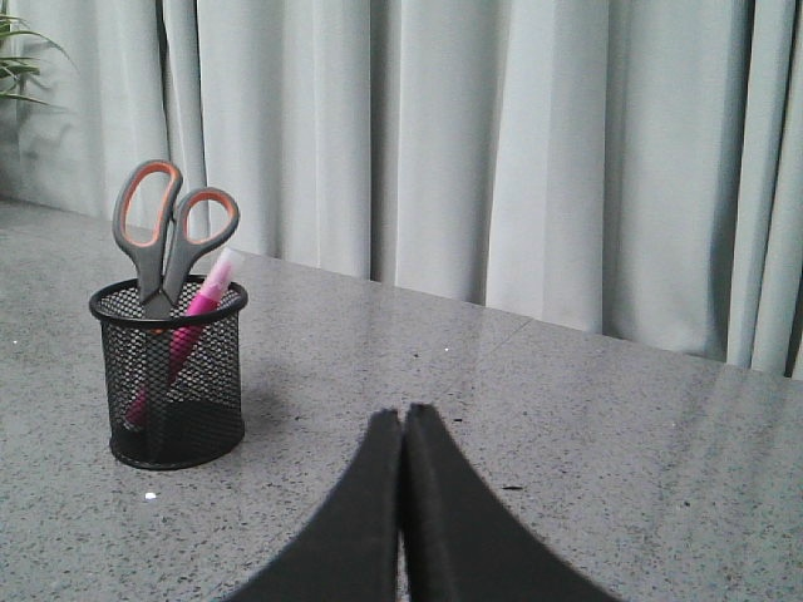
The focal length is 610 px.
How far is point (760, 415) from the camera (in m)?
0.489
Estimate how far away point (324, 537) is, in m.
0.072
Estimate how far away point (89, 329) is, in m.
0.564
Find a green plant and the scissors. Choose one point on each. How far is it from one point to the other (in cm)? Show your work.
Green plant: at (15, 68), depth: about 99.6 cm
Scissors: at (159, 287), depth: about 40.3 cm
Offset in the image plane: about 58.7 cm
Depth offset = 99.6 - 40.3 = 59.3 cm
Straight-line distance = sqrt(offset in the image plane^2 + depth offset^2) = sqrt(58.7^2 + 59.3^2) = 83.4 cm
